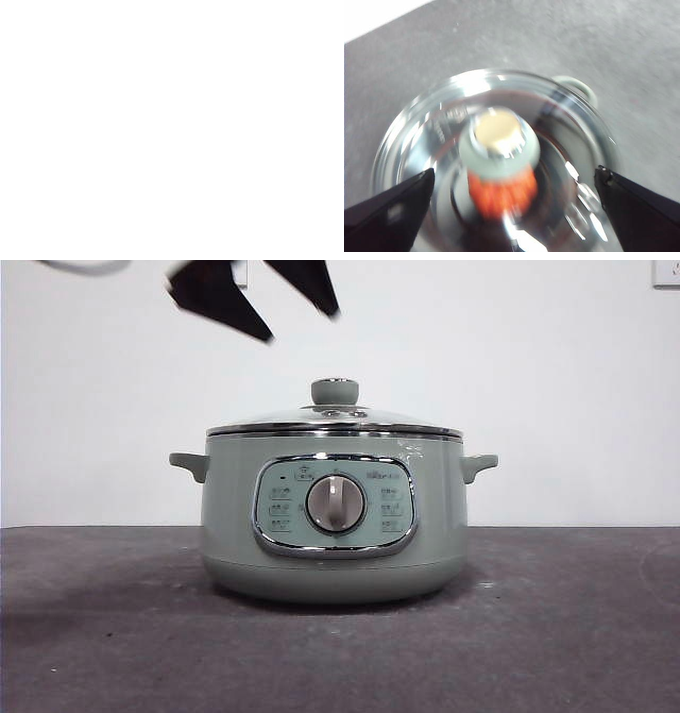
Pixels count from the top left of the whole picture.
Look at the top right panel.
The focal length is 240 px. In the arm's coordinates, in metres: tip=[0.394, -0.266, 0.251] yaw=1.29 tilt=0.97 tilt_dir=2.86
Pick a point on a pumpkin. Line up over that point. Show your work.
Pumpkin: pixel (502, 191)
Spot straight below the gripper: (516, 237)
Error right in the image ≈ -0.016 m
Error up in the image ≈ 0.036 m
Image right, in the arm's axes = (cos(yaw), sin(yaw)) = (cos(1.29), sin(1.29)) = (0.277, 0.961)
Image up, in the arm's axes = (-sin(yaw), cos(yaw)) = (-0.961, 0.277)
Move = error right * image right + error up * image up = -0.016 * (0.277, 0.961) + 0.036 * (-0.961, 0.277) = (-0.039, -0.005) m
Target = tip + move = (0.394, -0.266) + (-0.039, -0.005) = (0.355, -0.271) m
Length of the move = sqrt((-0.039)^2 + (-0.005)^2) = 0.039 m
Lined up already (within 0.02 m)? 0.039 >= 0.02, so no
